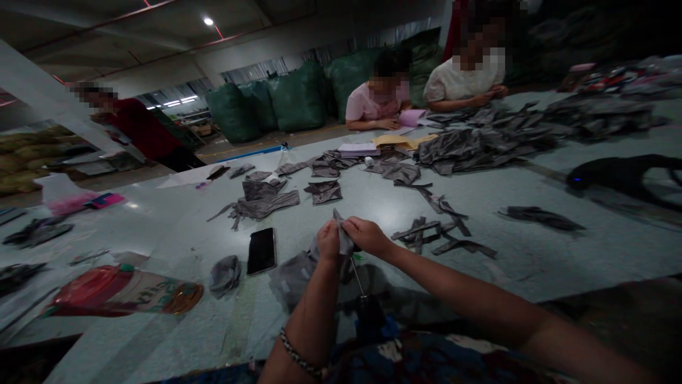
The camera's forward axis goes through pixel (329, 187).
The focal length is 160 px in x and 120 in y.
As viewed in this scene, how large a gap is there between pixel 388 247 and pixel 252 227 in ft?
1.55

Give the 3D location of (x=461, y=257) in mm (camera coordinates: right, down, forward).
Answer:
(288, 202, 355)

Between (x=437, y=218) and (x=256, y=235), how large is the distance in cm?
53.5

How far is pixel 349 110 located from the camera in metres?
1.15

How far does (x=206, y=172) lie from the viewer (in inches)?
45.85

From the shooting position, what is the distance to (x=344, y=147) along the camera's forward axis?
2.815 ft

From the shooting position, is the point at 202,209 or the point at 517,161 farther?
the point at 202,209

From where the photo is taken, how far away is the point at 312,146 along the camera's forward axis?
3.991 ft

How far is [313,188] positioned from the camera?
64.8 centimetres

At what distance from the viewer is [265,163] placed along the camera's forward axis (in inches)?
41.39

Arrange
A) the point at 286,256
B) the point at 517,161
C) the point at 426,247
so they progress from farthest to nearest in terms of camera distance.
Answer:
the point at 517,161 → the point at 286,256 → the point at 426,247

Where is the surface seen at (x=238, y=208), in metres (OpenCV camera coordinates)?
(-0.334, 0.104, 0.601)

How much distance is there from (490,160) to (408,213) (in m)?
0.41

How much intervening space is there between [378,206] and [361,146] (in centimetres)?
46.5

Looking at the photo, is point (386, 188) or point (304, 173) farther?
point (304, 173)

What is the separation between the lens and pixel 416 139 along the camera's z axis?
784 millimetres

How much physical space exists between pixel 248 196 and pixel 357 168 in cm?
49.8

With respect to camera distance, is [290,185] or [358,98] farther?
[358,98]

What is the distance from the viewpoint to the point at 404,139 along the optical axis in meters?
0.79

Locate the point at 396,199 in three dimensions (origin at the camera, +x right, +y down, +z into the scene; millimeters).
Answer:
(220, 55, 539)

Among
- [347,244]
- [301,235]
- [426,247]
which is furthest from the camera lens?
[301,235]

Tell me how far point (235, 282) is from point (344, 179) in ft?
1.81

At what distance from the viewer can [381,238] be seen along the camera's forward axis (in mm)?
283
